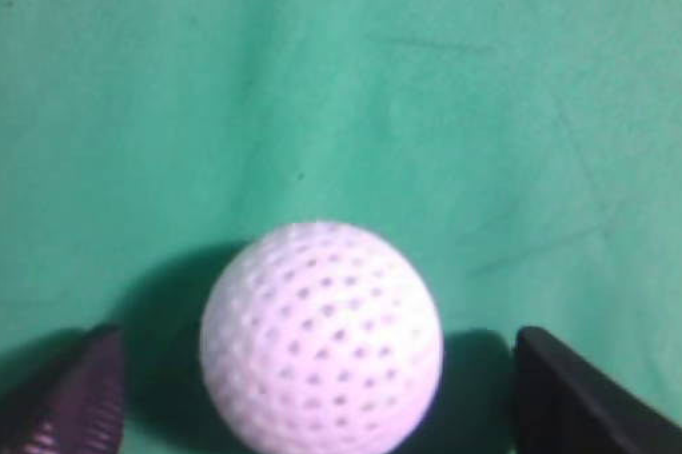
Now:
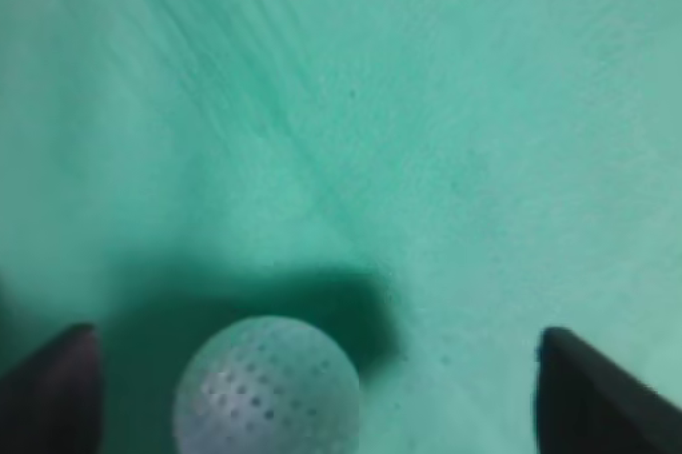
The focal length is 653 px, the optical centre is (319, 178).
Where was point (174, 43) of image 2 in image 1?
out of view
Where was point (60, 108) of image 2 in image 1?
out of view
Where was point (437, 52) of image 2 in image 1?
out of view
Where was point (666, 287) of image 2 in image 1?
out of view
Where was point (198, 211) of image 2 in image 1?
out of view
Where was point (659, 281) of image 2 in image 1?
out of view
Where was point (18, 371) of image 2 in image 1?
on the gripper
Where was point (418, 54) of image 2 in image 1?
out of view
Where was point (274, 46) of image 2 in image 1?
out of view
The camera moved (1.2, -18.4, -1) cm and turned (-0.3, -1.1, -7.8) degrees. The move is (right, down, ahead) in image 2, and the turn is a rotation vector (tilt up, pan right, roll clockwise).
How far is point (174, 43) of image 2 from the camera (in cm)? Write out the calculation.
Match in image 1: out of view, so can't triangulate
Depth by eye ≈ 19.5 cm
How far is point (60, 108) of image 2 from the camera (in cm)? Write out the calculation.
Match in image 1: out of view, so can't triangulate
Depth by eye ≈ 19.5 cm
